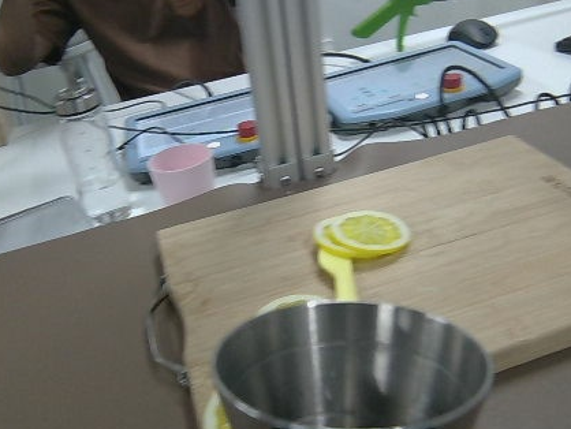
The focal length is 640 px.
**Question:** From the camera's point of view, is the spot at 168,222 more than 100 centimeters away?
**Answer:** nope

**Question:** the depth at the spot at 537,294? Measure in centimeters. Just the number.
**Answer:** 38.5

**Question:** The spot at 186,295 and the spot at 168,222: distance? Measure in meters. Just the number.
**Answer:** 0.142

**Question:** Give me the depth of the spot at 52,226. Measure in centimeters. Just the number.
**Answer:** 73.6

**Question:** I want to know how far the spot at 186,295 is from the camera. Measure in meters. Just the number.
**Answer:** 0.436

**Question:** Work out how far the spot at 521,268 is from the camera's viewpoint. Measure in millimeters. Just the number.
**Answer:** 410

